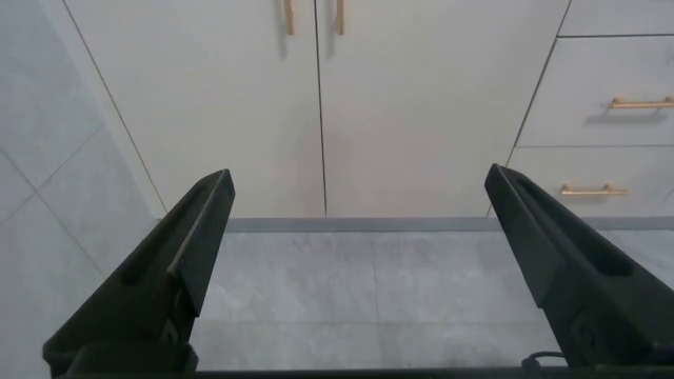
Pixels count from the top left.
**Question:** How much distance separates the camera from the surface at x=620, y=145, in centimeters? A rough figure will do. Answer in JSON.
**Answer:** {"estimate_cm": 72}

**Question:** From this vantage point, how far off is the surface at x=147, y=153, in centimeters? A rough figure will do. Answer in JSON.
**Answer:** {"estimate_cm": 73}

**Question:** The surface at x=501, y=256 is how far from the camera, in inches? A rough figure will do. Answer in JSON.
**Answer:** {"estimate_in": 36}

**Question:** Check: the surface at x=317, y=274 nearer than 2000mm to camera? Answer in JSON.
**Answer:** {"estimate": true}

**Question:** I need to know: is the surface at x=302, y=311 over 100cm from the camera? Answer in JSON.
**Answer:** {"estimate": false}

